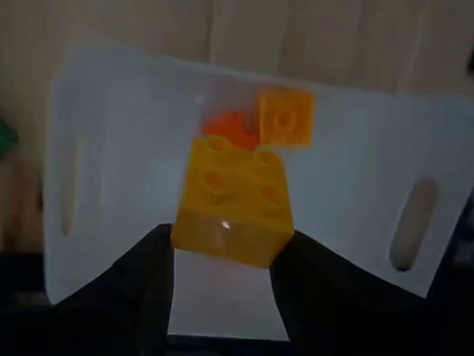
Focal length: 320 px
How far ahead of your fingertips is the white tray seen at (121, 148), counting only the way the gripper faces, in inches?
4.6in.
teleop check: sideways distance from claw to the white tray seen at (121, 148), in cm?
Left by 6.0cm.
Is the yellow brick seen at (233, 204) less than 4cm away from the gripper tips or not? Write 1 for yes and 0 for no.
1
